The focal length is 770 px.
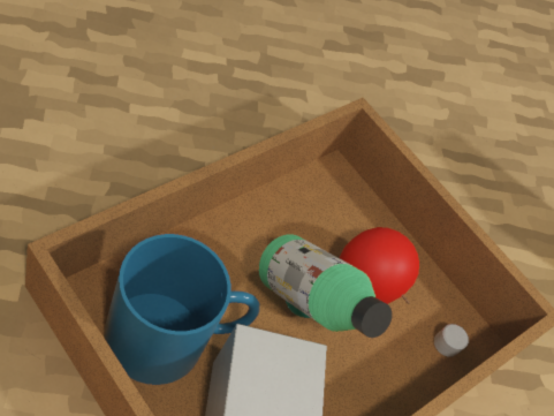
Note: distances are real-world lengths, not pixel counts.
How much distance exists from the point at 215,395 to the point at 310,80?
448mm

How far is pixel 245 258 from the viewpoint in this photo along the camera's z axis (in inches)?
30.30

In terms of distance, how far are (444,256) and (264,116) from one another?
25.3 centimetres

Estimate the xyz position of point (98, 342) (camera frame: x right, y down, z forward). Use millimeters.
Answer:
(-141, 107, 596)

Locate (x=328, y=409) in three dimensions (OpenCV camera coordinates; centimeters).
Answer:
(4.7, 18.4, 70.5)

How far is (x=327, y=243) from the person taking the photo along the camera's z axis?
0.811 metres

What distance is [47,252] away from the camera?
0.626 m

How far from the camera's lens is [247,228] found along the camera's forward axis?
791 mm

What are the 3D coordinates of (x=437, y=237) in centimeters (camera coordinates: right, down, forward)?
(16.6, 3.2, 82.3)

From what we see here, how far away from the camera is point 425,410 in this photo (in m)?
0.652

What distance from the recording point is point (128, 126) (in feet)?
2.699

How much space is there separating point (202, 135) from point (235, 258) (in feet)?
0.521

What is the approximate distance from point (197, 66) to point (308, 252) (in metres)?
0.336

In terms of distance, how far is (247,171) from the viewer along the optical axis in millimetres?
770

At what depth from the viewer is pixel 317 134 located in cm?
81.2

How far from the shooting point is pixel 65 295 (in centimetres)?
60.9
